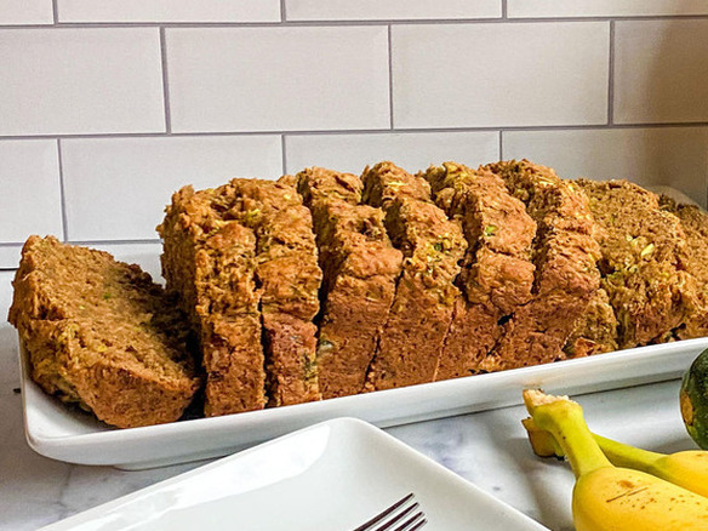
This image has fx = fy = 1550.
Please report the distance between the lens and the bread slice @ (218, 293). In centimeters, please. approx. 59.3 cm
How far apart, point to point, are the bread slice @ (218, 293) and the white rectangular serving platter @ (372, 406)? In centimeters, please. approx. 7.4 cm
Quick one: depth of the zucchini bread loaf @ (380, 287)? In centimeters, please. approx. 60.1 cm
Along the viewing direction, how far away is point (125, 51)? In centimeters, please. approx. 79.0 cm
